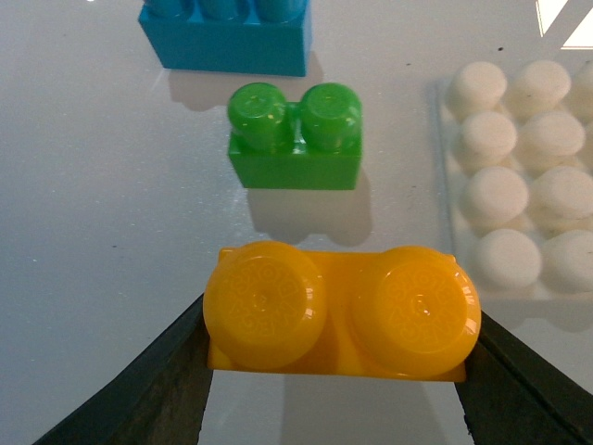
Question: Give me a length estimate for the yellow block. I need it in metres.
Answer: around 0.056 meters

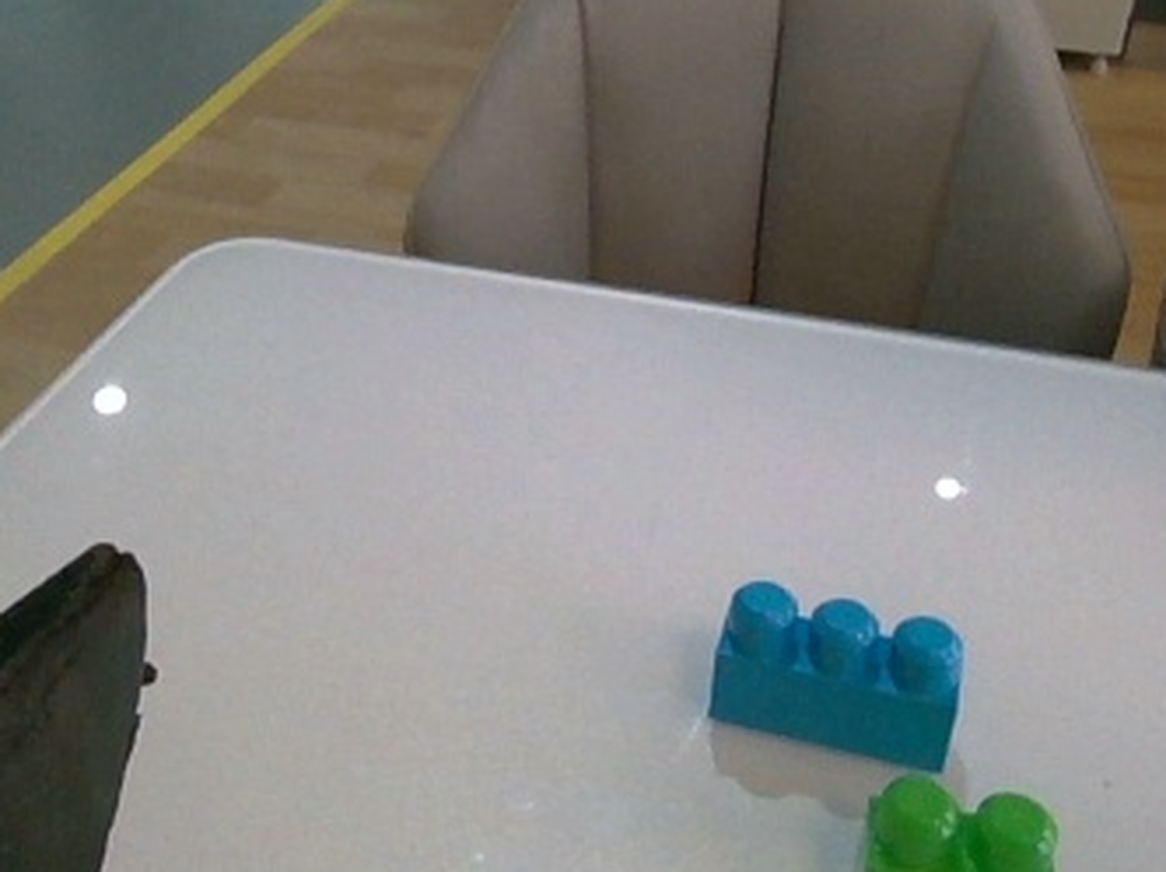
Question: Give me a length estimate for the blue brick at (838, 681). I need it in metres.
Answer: around 0.093 meters

